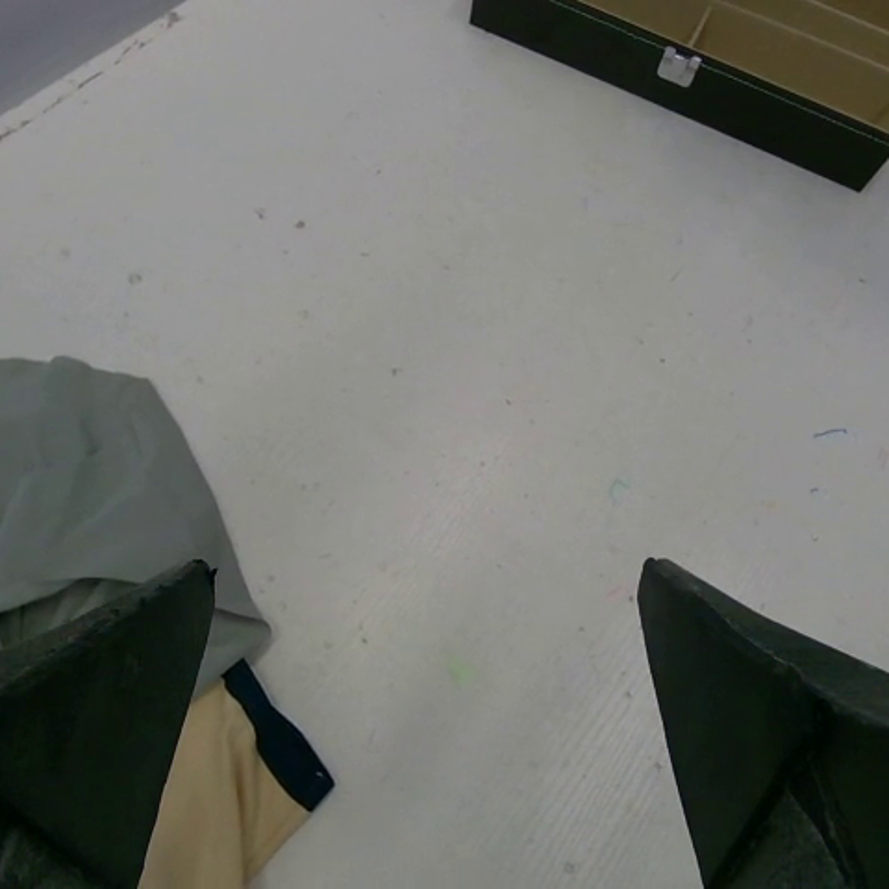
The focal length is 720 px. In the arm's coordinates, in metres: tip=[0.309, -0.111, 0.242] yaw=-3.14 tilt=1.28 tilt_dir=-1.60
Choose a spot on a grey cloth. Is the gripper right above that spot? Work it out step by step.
Grey cloth: at (45, 486)
Going straight down, the gripper lands at: (402, 697)
Error right in the picture ≈ -0.182 m
Error up in the picture ≈ 0.095 m
Picture right, in the arm's axes = (cos(yaw), sin(yaw)) = (cos(-3.14), sin(-3.14)) = (-1.000, -0.002)
Picture up, in the arm's axes = (-sin(yaw), cos(yaw)) = (0.002, -1.000)
Move = error right * picture right + error up * picture up = -0.182 * (-1.000, -0.002) + 0.095 * (0.002, -1.000) = (0.182, -0.095) m
Target = tip + move = (0.309, -0.111) + (0.182, -0.095) = (0.491, -0.206) m
Length of the move = sqrt(0.182^2 + (-0.095)^2) = 0.205 m
Lined up (within 0.02 m)? 0.205 >= 0.02, so no
